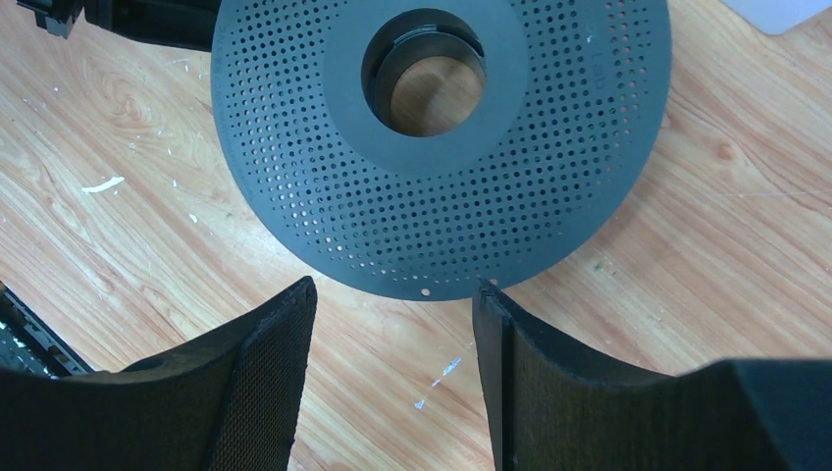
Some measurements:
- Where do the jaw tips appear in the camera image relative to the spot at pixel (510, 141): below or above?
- The jaw tips appear below the spot at pixel (510, 141) in the camera image.
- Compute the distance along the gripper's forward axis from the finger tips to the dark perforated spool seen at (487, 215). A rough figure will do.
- Around 0.04 metres to go.
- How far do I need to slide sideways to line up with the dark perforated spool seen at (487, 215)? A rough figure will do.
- 0.04 metres to the right, approximately.
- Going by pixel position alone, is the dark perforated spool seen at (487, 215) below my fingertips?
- No.
